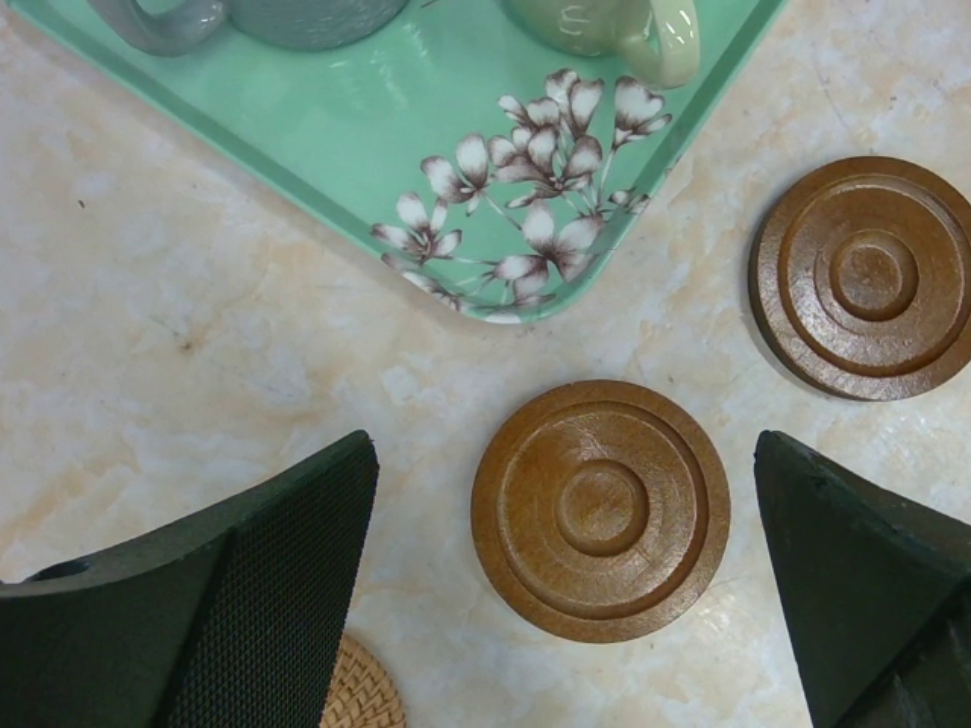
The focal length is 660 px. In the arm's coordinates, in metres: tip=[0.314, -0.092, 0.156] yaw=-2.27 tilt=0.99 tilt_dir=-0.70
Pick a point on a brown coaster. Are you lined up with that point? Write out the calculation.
Brown coaster: at (600, 484)
Going straight down, the gripper lands at: (566, 448)
Offset right in the image ~ 0.014 m
Offset up in the image ~ -0.015 m
Image right, in the arm's axes = (cos(yaw), sin(yaw)) = (cos(-2.27), sin(-2.27)) = (-0.644, -0.765)
Image up, in the arm's axes = (-sin(yaw), cos(yaw)) = (0.765, -0.644)
Move = offset right * image right + offset up * image up = 0.014 * (-0.644, -0.765) + (-0.015) * (0.765, -0.644) = (-0.020, -0.001) m
Target = tip + move = (0.314, -0.092) + (-0.020, -0.001) = (0.294, -0.093) m
Distance to move = sqrt((-0.020)**2 + (-0.001)**2) = 0.02002 m
Lined up (within 0.02 m)? 0.02002 >= 0.02, so no
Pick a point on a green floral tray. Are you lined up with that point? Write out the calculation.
Green floral tray: at (480, 150)
Going straight down, the gripper lands at: (566, 448)
Offset right in the image ~ -0.038 m
Offset up in the image ~ 0.131 m
Image right, in the arm's axes = (cos(yaw), sin(yaw)) = (cos(-2.27), sin(-2.27)) = (-0.644, -0.765)
Image up, in the arm's axes = (-sin(yaw), cos(yaw)) = (0.765, -0.644)
Move = offset right * image right + offset up * image up = -0.038 * (-0.644, -0.765) + 0.131 * (0.765, -0.644) = (0.125, -0.055) m
Target = tip + move = (0.314, -0.092) + (0.125, -0.055) = (0.439, -0.147) m
Distance to move = sqrt(0.125**2 + (-0.055)**2) = 0.137 m
Lined up (within 0.02 m)? 0.137 >= 0.02, so no
